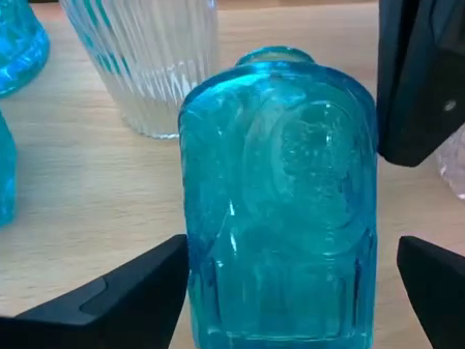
lateral/vertical alignment correction for the teal vase at (279,207) Answer: Move 0.6 cm left and 2.1 cm up.
